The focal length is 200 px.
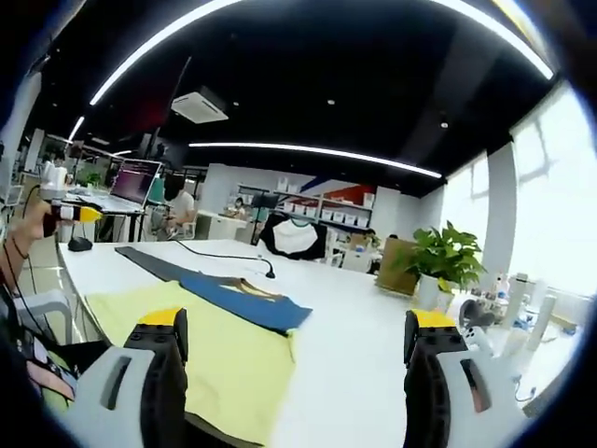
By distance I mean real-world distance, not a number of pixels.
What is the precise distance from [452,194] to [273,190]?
15.321 ft

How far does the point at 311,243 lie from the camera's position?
1.341m

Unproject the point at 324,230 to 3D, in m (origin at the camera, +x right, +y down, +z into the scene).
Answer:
(0.196, 0.047, 1.374)

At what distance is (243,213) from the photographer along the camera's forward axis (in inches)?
189.68

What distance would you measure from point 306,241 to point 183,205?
1.847 metres

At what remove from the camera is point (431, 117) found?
193.2cm

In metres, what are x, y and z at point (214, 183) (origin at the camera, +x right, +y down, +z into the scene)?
(-2.731, -1.332, 6.076)

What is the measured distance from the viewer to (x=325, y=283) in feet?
2.583

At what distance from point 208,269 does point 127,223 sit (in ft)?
6.152

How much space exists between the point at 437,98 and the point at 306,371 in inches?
108.14

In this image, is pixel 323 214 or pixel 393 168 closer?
pixel 393 168

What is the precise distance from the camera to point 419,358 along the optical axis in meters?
0.057

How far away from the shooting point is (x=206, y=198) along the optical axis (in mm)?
6025

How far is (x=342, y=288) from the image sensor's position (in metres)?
0.757

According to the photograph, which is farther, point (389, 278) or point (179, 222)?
point (179, 222)

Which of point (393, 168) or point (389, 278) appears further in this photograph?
point (393, 168)

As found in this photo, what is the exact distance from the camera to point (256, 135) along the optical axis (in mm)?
4023

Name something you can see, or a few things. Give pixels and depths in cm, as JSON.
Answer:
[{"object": "person", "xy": [182, 210], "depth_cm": 228.5}, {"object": "table", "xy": [354, 373], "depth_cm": 24.0}, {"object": "potted plant", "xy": [443, 271], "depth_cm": 58.8}]
